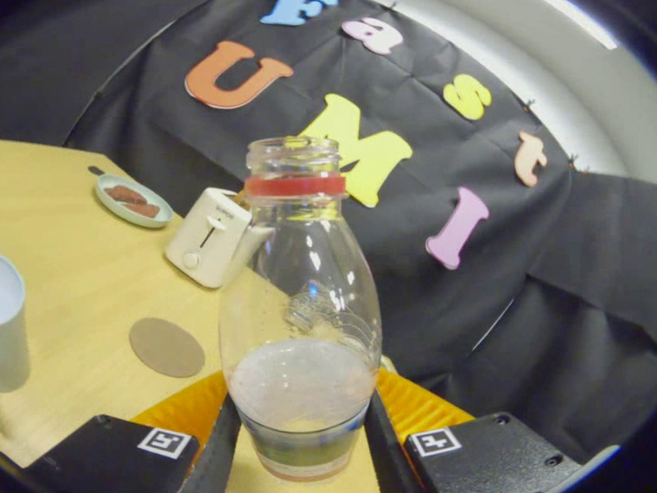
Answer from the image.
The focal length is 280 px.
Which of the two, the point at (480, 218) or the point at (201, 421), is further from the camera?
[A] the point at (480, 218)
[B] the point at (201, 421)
A
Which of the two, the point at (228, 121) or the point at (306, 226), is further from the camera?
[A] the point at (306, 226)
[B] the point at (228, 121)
B
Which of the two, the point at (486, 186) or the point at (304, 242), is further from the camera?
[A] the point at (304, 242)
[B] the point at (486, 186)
B
